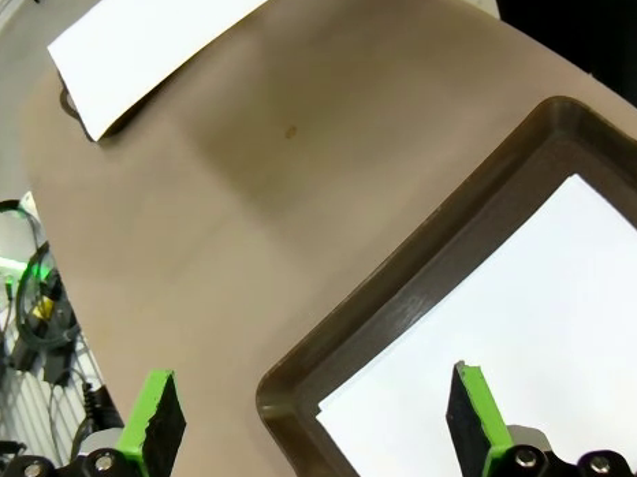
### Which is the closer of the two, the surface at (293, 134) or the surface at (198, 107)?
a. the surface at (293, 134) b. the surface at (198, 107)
a

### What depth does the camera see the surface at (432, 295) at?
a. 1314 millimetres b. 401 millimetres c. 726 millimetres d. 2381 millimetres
b

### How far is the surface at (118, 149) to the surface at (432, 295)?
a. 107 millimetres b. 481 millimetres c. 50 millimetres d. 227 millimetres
b

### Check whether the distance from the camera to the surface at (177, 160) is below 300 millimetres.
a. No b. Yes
a

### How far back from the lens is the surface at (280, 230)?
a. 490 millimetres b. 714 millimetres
a

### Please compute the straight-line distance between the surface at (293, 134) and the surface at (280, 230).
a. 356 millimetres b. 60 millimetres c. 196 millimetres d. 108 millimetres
d

